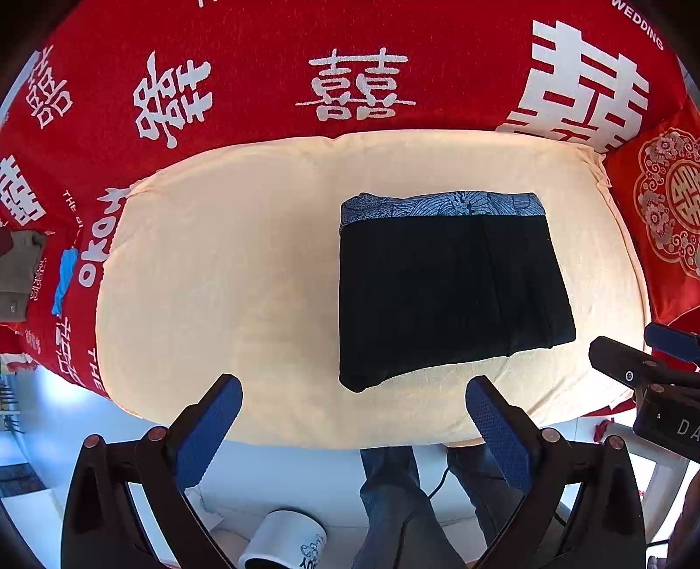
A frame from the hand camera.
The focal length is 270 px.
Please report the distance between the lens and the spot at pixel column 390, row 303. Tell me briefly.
Approximately 27.5 cm.
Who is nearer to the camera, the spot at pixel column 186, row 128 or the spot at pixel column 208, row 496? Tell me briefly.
The spot at pixel column 186, row 128 is nearer.
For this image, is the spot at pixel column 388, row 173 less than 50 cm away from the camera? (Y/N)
Y
